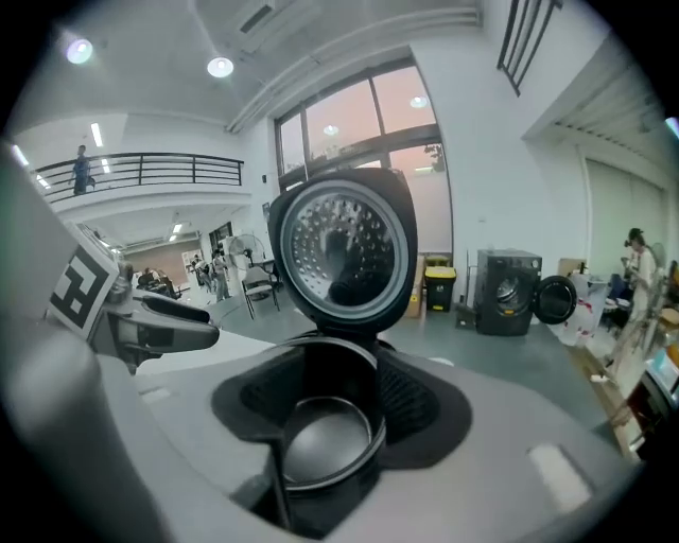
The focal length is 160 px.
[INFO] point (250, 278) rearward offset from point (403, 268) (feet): 7.7
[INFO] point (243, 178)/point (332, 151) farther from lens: point (243, 178)
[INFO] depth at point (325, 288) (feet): 1.0
